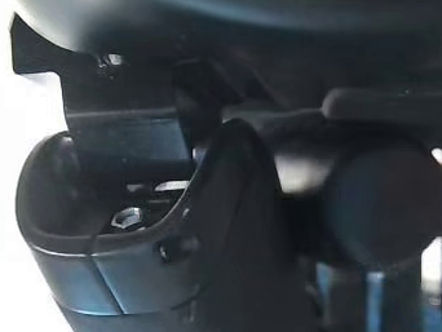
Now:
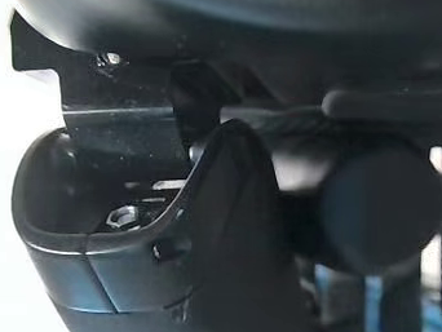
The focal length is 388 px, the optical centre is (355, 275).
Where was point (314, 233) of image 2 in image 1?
on the gripper
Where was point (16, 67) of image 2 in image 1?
on the gripper
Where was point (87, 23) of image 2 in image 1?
on the gripper
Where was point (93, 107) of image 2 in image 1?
on the gripper
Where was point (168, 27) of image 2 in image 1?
on the gripper
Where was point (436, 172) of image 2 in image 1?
on the gripper
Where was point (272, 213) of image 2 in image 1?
on the gripper
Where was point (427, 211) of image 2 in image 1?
on the gripper
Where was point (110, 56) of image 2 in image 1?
on the gripper
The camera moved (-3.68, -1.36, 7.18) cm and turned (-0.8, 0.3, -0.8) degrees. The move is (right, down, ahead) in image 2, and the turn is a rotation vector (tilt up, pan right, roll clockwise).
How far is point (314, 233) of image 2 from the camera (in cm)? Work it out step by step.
Match in image 1: it moves with the camera, so can't triangulate
Depth ≈ 7.3 cm
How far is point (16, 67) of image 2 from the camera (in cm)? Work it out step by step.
Match in image 1: it moves with the camera, so can't triangulate
Depth ≈ 5.9 cm
